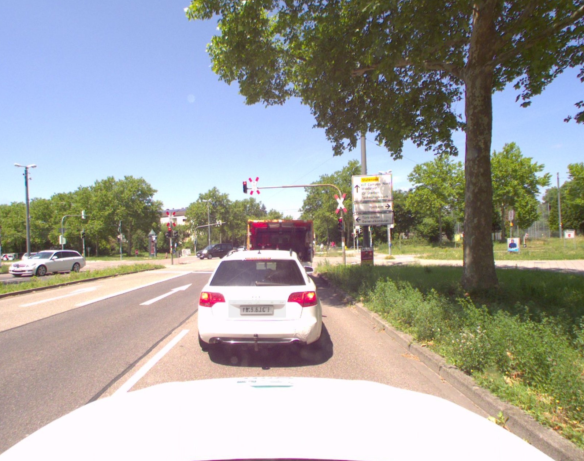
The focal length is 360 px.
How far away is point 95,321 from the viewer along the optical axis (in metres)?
6.86

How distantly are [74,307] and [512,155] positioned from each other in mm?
57395

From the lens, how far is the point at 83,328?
625cm

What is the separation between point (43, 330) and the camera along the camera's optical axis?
19.8ft

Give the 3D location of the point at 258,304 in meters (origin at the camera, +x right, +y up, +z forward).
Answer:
(-0.45, -0.91, 4.40)

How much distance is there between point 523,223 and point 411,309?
42.9 metres

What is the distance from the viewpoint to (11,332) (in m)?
5.94

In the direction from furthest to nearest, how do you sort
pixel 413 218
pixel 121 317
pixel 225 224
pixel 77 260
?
pixel 225 224 > pixel 413 218 > pixel 77 260 > pixel 121 317

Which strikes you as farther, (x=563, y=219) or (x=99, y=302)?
(x=563, y=219)

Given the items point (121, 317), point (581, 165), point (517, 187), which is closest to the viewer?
point (121, 317)

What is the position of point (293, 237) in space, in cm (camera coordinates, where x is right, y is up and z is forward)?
(-1, -28, 1369)

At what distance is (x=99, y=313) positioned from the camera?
25.3ft

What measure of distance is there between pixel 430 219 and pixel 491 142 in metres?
57.4

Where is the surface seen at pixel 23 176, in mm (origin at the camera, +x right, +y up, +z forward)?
(-28463, 5659, 35214)

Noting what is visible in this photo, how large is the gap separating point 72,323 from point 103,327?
1.01 meters

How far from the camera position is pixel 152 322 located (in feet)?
21.9

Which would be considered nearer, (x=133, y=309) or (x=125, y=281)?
(x=133, y=309)

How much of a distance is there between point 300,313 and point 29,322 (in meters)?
5.89

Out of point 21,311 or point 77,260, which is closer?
point 21,311

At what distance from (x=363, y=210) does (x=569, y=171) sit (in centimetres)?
5109

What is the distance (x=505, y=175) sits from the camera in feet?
182

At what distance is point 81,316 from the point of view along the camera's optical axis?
749 centimetres

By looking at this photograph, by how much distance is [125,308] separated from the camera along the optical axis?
27.3ft
